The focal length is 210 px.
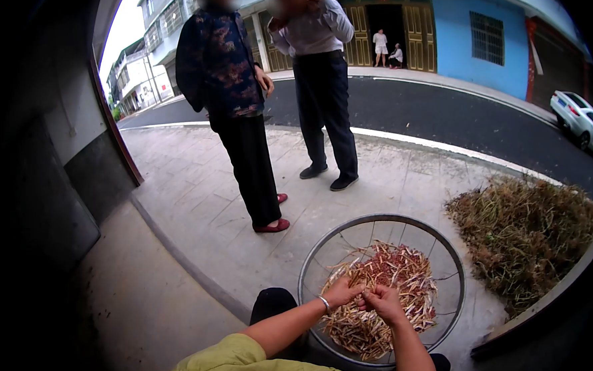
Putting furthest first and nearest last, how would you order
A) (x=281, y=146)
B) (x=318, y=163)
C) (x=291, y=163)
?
(x=281, y=146), (x=291, y=163), (x=318, y=163)

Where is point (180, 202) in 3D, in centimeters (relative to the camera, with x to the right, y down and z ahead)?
(-108.3, 15.8, 170.7)

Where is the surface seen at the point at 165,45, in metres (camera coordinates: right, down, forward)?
(-6.233, -6.610, 6.595)

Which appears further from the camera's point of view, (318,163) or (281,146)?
(281,146)

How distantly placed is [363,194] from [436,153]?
0.997m

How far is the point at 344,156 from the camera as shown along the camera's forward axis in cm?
136.1

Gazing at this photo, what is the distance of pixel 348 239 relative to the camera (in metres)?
1.149

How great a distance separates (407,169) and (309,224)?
0.973m

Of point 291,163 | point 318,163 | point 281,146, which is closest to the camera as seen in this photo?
point 318,163

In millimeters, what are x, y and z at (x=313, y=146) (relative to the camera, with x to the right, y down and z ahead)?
(122, -277, 1449)

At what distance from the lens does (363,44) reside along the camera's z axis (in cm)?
656.4

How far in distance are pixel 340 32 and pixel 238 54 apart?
1.668 feet

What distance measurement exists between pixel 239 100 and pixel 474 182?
5.861 ft

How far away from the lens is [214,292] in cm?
101.9

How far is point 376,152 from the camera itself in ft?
6.014

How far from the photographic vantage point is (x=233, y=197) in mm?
1684

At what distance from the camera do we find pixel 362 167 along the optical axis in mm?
1689

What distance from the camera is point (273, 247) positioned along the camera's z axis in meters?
1.192

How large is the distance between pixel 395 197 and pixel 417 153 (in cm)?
72.1

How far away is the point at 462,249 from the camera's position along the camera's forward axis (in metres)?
0.838

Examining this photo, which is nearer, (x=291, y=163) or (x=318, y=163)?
(x=318, y=163)

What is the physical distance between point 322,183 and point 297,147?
666 mm
